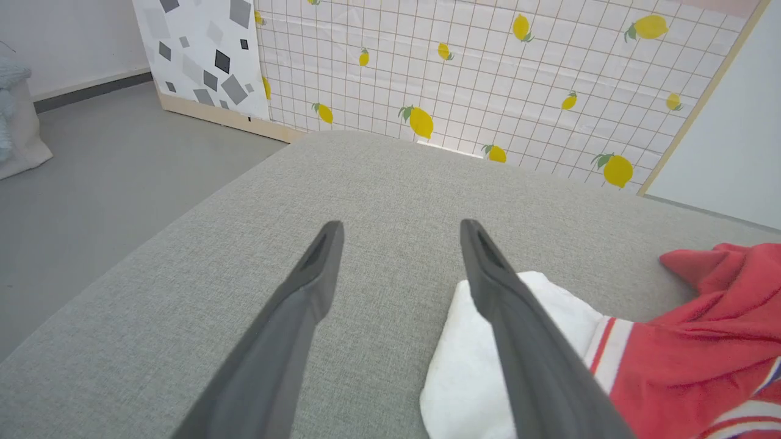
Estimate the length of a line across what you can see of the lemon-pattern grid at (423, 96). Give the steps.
True span ~ 124.3 cm
Endpoints: (267, 96), (701, 96)
Apparent span = 701 - 267 = 434 px
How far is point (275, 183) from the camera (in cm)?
33.4
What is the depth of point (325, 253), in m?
0.091
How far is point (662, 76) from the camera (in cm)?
68.3
